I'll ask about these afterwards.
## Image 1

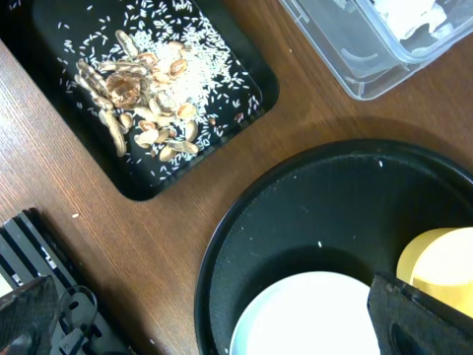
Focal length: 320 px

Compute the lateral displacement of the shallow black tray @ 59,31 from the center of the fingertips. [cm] 16.8 centimeters to the left
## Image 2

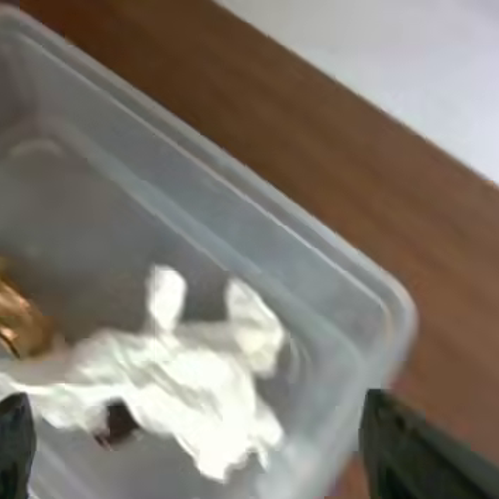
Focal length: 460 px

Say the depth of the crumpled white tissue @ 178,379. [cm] about 26.7 centimeters
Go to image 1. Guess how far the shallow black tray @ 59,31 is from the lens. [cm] about 34.0 centimeters
